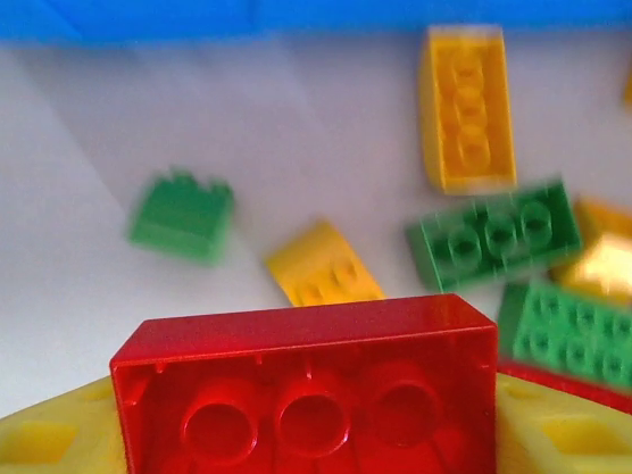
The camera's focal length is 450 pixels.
**Question:** how far between the spot at pixel (x=15, y=134) and the spot at pixel (x=271, y=299)
Report lengths in metres.
**Answer:** 0.130 metres

**Question:** Find the distance between the spot at pixel (x=271, y=299) and the camera. Report lengths in metres.
**Answer:** 0.192 metres

**Question:** The spot at pixel (x=204, y=44) — depth? Report lengths in metres.
**Answer:** 0.195 metres

**Question:** Depth ordering question: the spot at pixel (x=263, y=155) in front of the spot at pixel (x=335, y=434) relative to the camera? Answer yes or no.
**Answer:** No

**Question:** Depth estimate for the spot at pixel (x=15, y=134), please. Report lengths in metres.
**Answer:** 0.185 metres

**Question:** Find the depth of the spot at pixel (x=392, y=229). Report lengths in metres.
**Answer:** 0.199 metres

